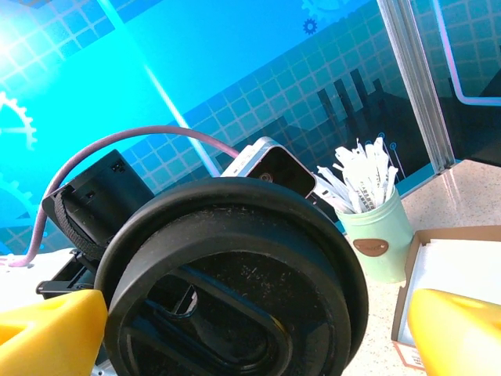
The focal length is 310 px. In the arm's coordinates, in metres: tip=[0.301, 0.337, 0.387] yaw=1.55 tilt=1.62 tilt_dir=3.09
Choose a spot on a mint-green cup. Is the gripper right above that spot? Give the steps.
Mint-green cup: at (380, 233)
Where the gripper would land: (256, 305)
Gap right in the picture ≈ 0.094 m
Gap up in the picture ≈ 0.353 m
Picture right, in the arm's axes = (cos(yaw), sin(yaw)) = (cos(1.55), sin(1.55)) = (0.021, 1.000)
Picture up, in the arm's axes = (-sin(yaw), cos(yaw)) = (-1.000, 0.021)
Move = gap right × picture right + gap up × picture up = 0.094 × (0.021, 1.000) + 0.353 × (-1.000, 0.021) = (-0.351, 0.101) m
Target = tip + move = (0.301, 0.337) + (-0.351, 0.101) = (-0.050, 0.438) m
Distance to move = √((-0.351)² + 0.101²) = 0.365 m
Lined up (within 0.02 m)? 0.365 ≥ 0.02, so no
